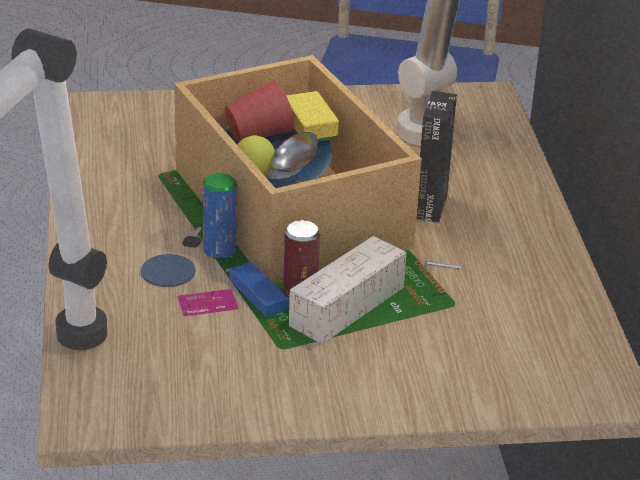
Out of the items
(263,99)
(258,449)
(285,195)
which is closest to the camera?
(258,449)

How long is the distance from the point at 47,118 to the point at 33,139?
2501mm

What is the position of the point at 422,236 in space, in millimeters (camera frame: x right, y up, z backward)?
(169, 6, -2632)

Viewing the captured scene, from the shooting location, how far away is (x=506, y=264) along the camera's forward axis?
257.3 cm

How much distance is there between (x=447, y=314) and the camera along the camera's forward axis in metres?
2.455

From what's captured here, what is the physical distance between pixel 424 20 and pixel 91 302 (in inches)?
32.15

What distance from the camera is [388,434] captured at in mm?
2219

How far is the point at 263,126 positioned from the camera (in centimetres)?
265.1

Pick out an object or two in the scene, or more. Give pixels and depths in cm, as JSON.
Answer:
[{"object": "sponge", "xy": [313, 116], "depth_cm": 266.8}, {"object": "block", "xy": [259, 289], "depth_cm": 245.1}]

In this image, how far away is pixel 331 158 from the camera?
2781mm

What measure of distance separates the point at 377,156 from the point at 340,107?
13.5cm

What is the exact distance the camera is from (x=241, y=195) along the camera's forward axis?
251.9cm

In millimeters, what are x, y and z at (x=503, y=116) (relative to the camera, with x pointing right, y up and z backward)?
(341, 230, -2975)

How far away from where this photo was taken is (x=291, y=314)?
240.0 centimetres

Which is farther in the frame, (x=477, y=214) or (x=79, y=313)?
(x=477, y=214)

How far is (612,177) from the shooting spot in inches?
103.59

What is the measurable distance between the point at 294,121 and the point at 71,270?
0.566 m

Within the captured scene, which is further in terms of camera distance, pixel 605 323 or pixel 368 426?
pixel 605 323
